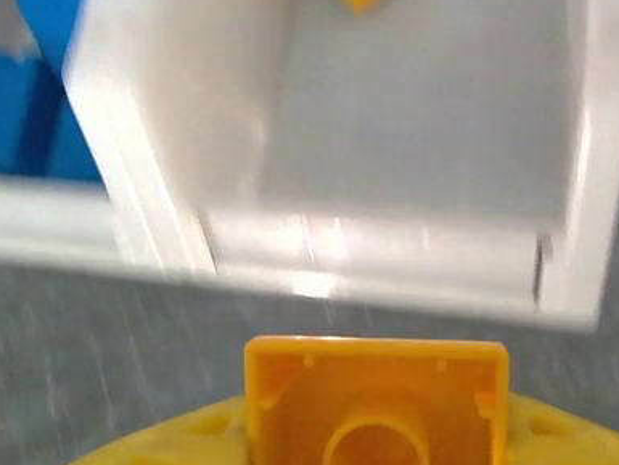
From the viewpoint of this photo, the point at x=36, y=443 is 0.24 meters away.
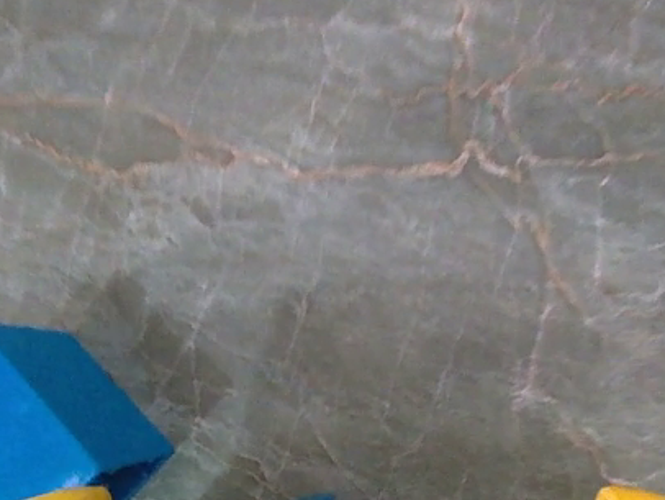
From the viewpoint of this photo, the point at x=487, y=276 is 0.14 meters away.
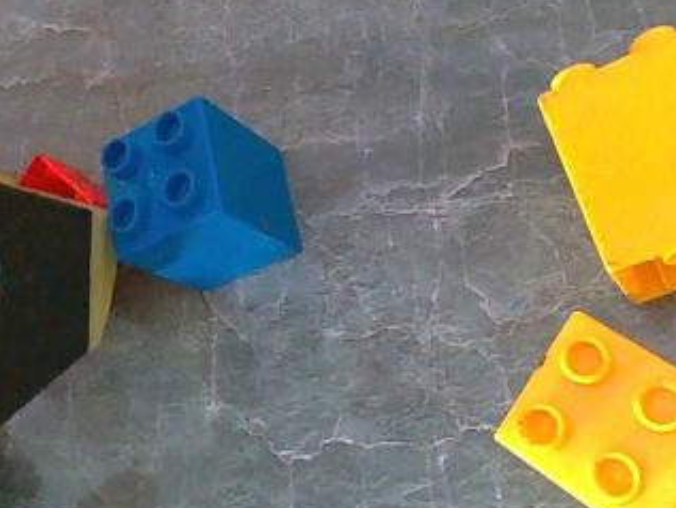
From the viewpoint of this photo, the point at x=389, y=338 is 0.20 meters away.
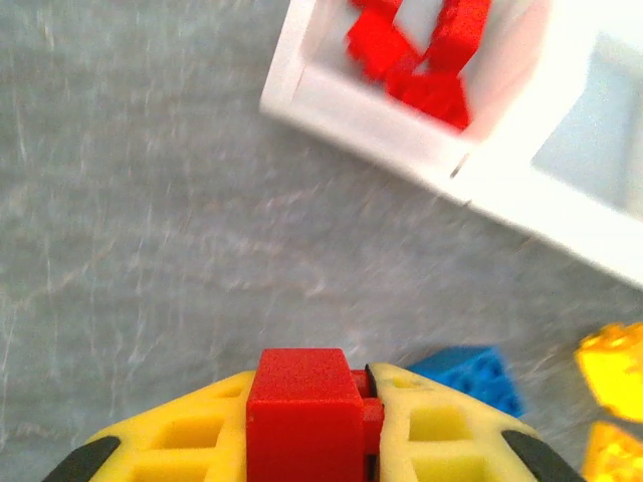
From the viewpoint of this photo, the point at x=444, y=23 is 0.23 meters away.
